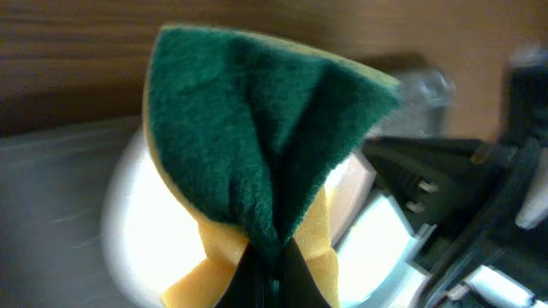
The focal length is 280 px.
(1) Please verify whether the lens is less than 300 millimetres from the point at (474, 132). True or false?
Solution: false
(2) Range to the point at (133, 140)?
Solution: Its depth is about 5.7 inches.
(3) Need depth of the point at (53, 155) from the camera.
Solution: The camera is 5.0 inches from the point at (53, 155).
